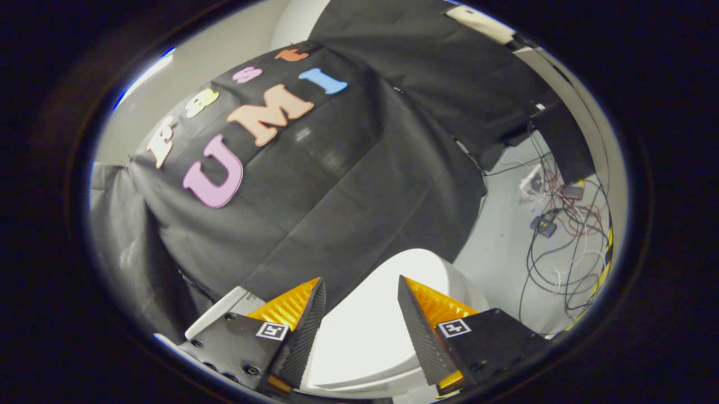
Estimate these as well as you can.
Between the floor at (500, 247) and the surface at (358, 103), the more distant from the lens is the surface at (358, 103).
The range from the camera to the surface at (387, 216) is 78 centimeters.
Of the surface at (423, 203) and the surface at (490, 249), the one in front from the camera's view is the surface at (490, 249).
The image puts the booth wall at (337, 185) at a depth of 75 centimeters.
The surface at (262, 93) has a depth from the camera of 65 centimeters.
